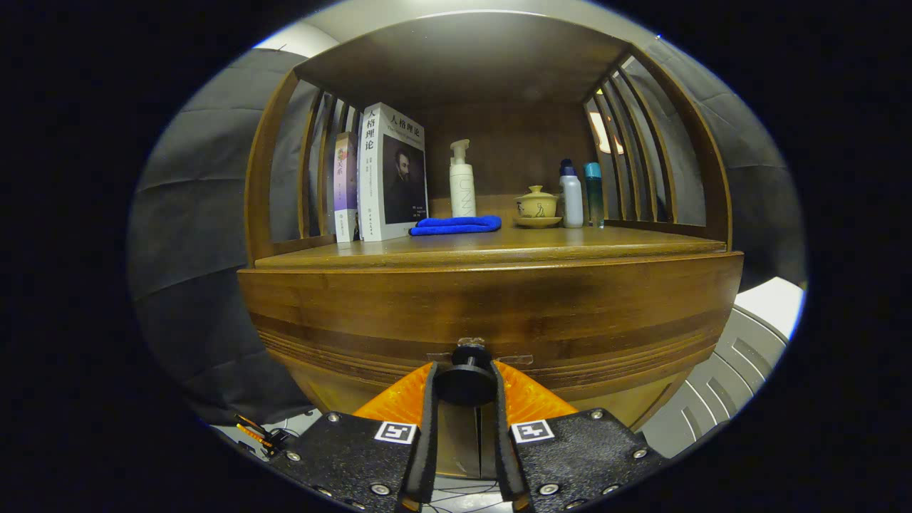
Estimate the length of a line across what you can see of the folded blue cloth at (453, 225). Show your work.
Actual size: about 14.7 cm
Edges: (413, 227), (500, 223)
Size in pixels = sqrt((500 - 413)^2 + (227 - 223)^2) = 87 px
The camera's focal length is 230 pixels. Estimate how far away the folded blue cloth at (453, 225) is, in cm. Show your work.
Distance from the camera = focal length * actual size / size in pixels = 230 * 14.7 / 87 = 38.9 cm
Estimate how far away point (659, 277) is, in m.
0.14
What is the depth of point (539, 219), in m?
0.38
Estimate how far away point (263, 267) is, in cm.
20.1
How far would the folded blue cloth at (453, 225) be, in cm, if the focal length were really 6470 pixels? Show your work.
Distance from the camera = focal length * actual size / size in pixels = 6470 * 14.7 / 87 = 1093.2 cm
